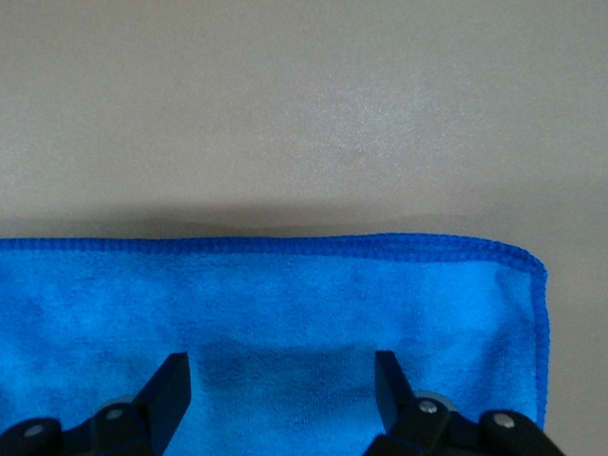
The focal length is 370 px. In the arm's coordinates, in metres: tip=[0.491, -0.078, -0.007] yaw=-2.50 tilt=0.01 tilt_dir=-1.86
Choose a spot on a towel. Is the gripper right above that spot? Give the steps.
Towel: pixel (281, 322)
Where the gripper would land: (282, 363)
Error right in the picture ≈ 0.000 m
Error up in the picture ≈ 0.022 m
Picture right, in the arm's axes = (cos(yaw), sin(yaw)) = (cos(-2.50), sin(-2.50)) = (-0.801, -0.598)
Picture up, in the arm's axes = (-sin(yaw), cos(yaw)) = (0.598, -0.801)
Move = error right × picture right + error up × picture up = 0.000 × (-0.801, -0.598) + 0.022 × (0.598, -0.801) = (0.013, -0.018) m
New position = tip + move = (0.491, -0.078) + (0.013, -0.018) = (0.504, -0.096) m
Distance to move = √(0.013² + (-0.018)²) = 0.022 m
Lined up (within 0.02 m)? 0.022 ≥ 0.02, so no
